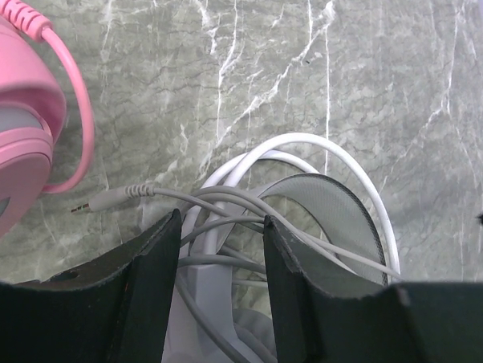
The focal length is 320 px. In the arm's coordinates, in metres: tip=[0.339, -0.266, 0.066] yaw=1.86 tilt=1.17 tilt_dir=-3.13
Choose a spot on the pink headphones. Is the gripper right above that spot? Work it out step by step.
Pink headphones: pixel (22, 105)
Going straight down, the gripper lands at: (217, 221)
Gap right in the image ~ -0.083 m
Gap up in the image ~ 0.030 m
Image right, in the arm's axes = (cos(yaw), sin(yaw)) = (cos(1.86), sin(1.86)) = (-0.285, 0.958)
Image up, in the arm's axes = (-sin(yaw), cos(yaw)) = (-0.958, -0.285)
Move = gap right * image right + gap up * image up = -0.083 * (-0.285, 0.958) + 0.030 * (-0.958, -0.285) = (-0.005, -0.088) m
Goal = tip + move = (0.339, -0.266) + (-0.005, -0.088) = (0.334, -0.354) m
Length of the move = sqrt((-0.005)**2 + (-0.088)**2) = 0.088 m
Lined up (within 0.02 m)? 0.088 >= 0.02, so no
